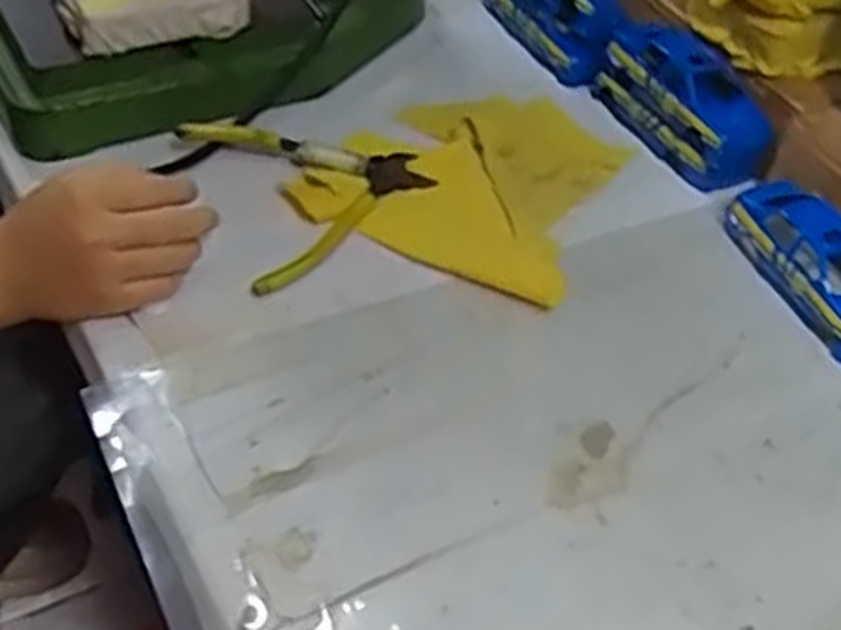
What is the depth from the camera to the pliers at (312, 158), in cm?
61.9
